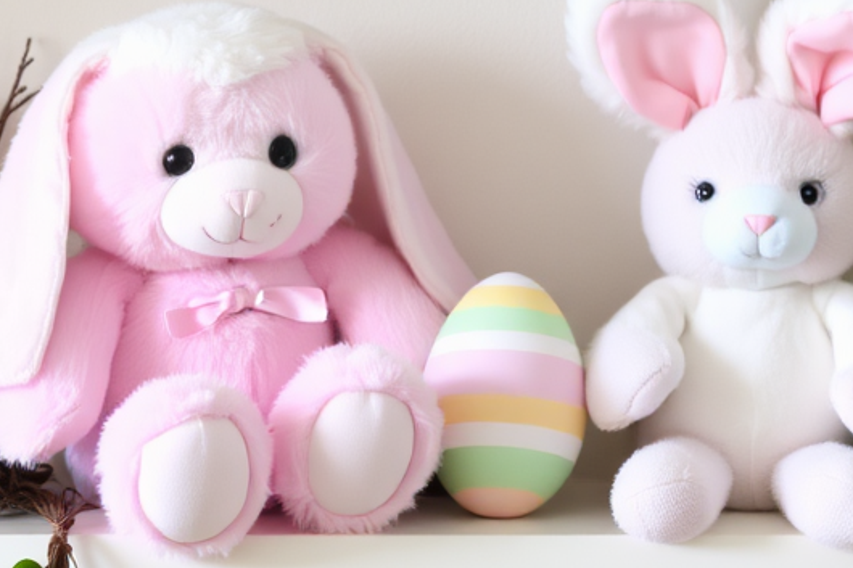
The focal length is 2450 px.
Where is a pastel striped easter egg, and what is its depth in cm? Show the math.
Location: (507, 396)
Edges: (507, 274), (507, 514)
Apparent size = 514 - 274 = 240 px
Real size ≈ 11.0 cm
Distance from the camera = focal length · real size / apparent size = 2450 · 11.0 / 240 = 112.3 cm
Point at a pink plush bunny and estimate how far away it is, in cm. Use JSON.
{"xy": [752, 248], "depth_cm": 115.4}
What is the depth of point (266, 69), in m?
1.151
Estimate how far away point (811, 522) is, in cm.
110.6
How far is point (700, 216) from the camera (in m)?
1.176
